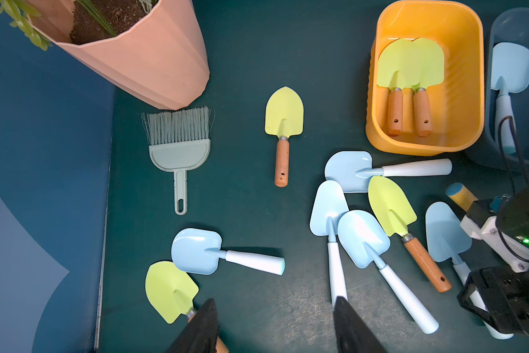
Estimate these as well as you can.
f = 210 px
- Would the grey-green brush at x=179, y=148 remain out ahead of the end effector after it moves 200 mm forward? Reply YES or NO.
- YES.
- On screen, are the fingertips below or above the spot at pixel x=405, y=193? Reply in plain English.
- The fingertips appear below the spot at pixel x=405, y=193 in the photo.
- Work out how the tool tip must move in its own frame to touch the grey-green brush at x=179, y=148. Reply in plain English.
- Move 183 mm to the left, 45 mm down and 315 mm forward.
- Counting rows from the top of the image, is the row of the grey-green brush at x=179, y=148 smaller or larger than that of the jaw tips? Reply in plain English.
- The row number is smaller for the grey-green brush at x=179, y=148.
